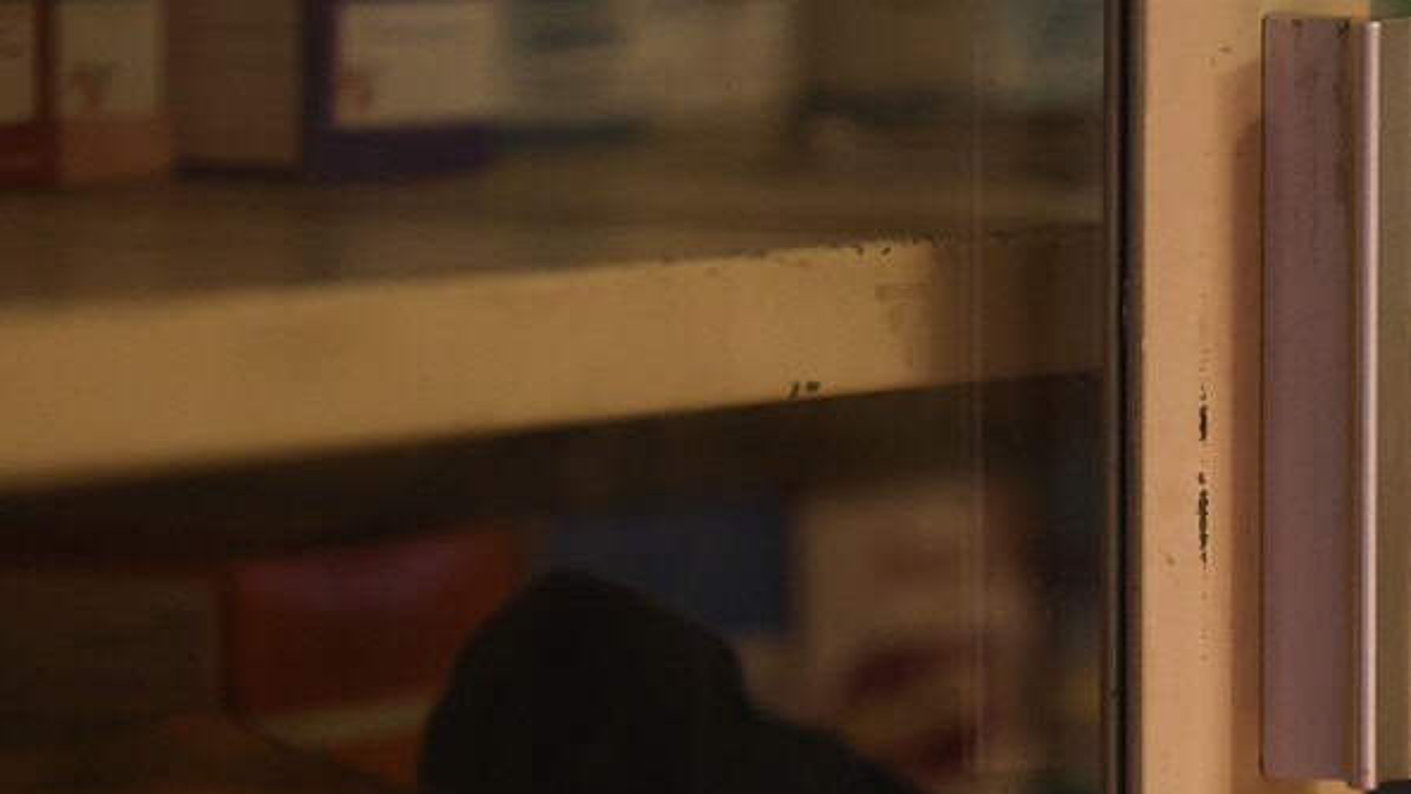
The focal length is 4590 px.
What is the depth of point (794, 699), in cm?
100.3
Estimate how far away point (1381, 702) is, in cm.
91.3
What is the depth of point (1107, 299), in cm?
91.6
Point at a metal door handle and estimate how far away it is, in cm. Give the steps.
Pixel: (1354, 399)
Opposite edges: (1354, 22), (1354, 780)
Size in the image = 780 − 22 = 758 px
Physical size ≈ 15.0 cm
Depth = focal length × physical size / size in the image = 4590 × 15.0 / 758 = 90.8 cm
